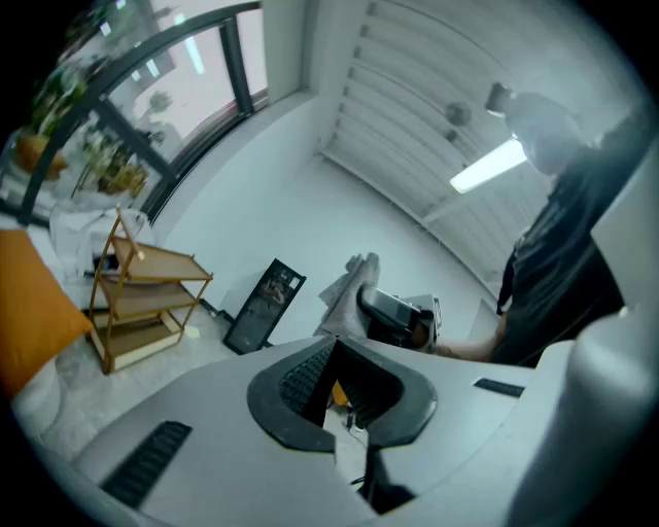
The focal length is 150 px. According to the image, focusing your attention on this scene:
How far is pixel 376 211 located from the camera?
7.309 feet

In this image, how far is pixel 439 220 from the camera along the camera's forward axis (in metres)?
2.192

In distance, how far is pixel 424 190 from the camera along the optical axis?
189.8cm

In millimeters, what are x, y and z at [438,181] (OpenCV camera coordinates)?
(1356, -1026, 1636)

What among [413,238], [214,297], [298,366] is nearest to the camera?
[298,366]

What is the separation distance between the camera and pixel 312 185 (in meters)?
2.116

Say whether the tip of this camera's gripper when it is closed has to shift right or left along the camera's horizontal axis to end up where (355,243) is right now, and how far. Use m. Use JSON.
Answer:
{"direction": "right", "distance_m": 0.317}

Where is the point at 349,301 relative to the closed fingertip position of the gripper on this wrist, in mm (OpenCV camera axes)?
(11, -11, 51)

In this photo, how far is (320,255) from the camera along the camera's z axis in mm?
2007

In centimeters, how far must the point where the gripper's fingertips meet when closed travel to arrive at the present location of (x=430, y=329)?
15.8

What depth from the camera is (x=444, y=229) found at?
7.415 feet

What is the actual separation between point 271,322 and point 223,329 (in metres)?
0.702

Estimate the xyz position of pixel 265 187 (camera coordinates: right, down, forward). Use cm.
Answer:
(-77.3, -85.5, 161.9)

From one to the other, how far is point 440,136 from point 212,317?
3.288 metres

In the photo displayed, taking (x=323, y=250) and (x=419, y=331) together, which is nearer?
(x=419, y=331)

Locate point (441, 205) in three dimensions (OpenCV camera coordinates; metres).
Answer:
(1.470, -0.761, 1.780)

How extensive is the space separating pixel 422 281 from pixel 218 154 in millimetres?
2875

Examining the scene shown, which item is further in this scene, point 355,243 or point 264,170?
point 355,243

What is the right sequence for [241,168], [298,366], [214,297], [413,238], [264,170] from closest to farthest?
[298,366] < [241,168] < [264,170] < [214,297] < [413,238]

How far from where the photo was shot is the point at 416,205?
219.8 centimetres

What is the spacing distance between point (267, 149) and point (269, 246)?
1.121m

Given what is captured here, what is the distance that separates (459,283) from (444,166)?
202.1 centimetres

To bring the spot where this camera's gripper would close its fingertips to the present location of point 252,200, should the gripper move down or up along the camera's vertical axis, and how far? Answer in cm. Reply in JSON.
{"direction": "up", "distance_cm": 73.8}

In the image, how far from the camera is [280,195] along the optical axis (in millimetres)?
2016

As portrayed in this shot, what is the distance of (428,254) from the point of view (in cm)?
228.8

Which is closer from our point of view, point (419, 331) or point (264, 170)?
point (419, 331)

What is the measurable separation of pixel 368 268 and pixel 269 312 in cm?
150.3
